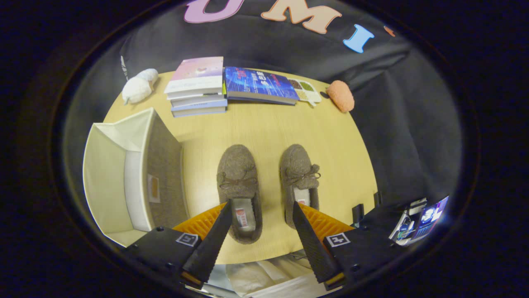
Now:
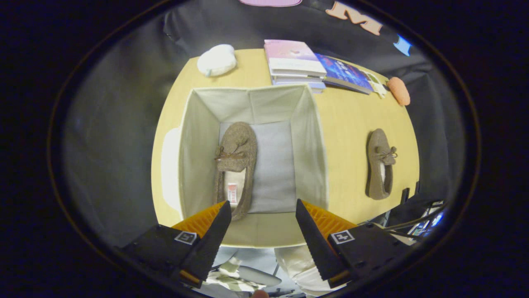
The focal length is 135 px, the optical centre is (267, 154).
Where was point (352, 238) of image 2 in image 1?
on the gripper
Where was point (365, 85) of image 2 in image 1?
[285, 94]
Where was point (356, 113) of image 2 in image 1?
[268, 129]
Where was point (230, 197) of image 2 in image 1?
[134, 222]
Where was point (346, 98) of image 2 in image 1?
[258, 113]
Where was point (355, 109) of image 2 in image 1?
[267, 125]
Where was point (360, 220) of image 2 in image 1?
[286, 253]
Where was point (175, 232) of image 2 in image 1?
on the gripper
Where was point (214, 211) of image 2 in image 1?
on the gripper
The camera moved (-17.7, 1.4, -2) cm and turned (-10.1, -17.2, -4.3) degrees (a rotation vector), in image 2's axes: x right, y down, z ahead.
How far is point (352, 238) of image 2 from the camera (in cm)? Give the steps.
Match in image 1: it moves with the camera, so can't triangulate
Depth ≈ 5.4 cm
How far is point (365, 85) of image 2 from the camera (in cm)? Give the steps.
Match in image 1: (285, 94)
Lens distortion: too large to triangulate
Depth ≈ 35.4 cm
